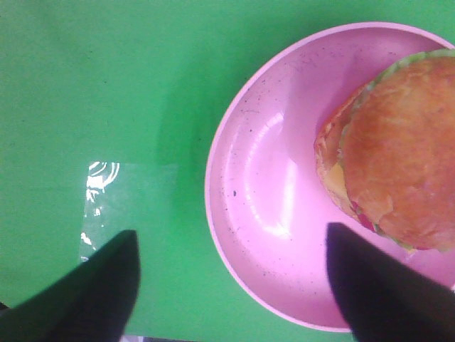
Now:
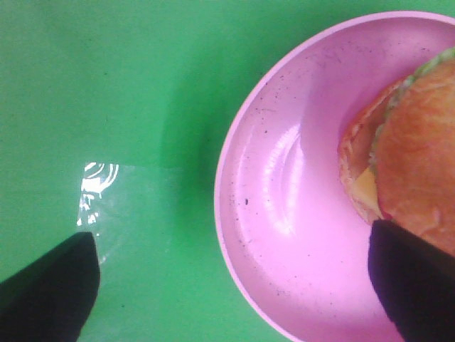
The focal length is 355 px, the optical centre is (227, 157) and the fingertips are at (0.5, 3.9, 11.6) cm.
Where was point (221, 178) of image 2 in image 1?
[211, 172]
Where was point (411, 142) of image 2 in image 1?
[369, 140]
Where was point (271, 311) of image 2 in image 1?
[258, 289]
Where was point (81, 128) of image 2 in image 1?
[84, 130]
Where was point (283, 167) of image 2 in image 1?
[267, 162]
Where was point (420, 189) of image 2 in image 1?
[376, 180]
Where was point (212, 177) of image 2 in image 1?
[203, 173]
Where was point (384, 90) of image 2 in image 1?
[354, 91]
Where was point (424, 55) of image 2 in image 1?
[391, 58]
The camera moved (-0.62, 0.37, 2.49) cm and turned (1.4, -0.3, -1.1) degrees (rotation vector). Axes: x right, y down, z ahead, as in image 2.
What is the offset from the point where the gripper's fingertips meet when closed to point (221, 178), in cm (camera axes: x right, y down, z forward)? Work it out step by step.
Same point in image 1: (211, 172)
Lens distortion: small
Without the rotation = (211, 172) rotated by (-1.4, 0.3, 1.1) degrees = (212, 180)
Shift in x = 212 − 221 = -9 px, too small to triangulate
Estimated depth ≈ 19.5 cm
Right of the camera = (x − centre x) × depth ÷ focal length = (221 − 227) × 19.5 ÷ 355 = -0.3 cm
Down from the camera = (y − centre y) × depth ÷ focal length = (178 − 157) × 19.5 ÷ 355 = 1.2 cm
From the fingertips = (right, down, depth) − fingertips = (-0.3, 1.2, 19.5) − (0.5, 3.9, 11.6) = (-0.8, -2.7, 7.9) cm
Between the fingers? no
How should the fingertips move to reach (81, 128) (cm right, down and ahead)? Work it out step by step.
Same point in image 1: (84, 130)
Lens distortion: small
Without the rotation = (84, 130) rotated by (-1.4, 0.3, 1.1) degrees = (87, 136)
Shift in y = 136 − 128 = 8 px, too small to triangulate
Estimated depth ≈ 20.8 cm
Right of the camera = (x − centre x) × depth ÷ focal length = (81 − 227) × 20.8 ÷ 355 = -8.6 cm
Down from the camera = (y − centre y) × depth ÷ focal length = (128 − 157) × 20.8 ÷ 355 = -1.7 cm
From the fingertips = (right, down, depth) − fingertips = (-8.6, -1.7, 20.8) − (0.5, 3.9, 11.6) = (-9.1, -5.6, 9.2) cm
Between the fingers? no
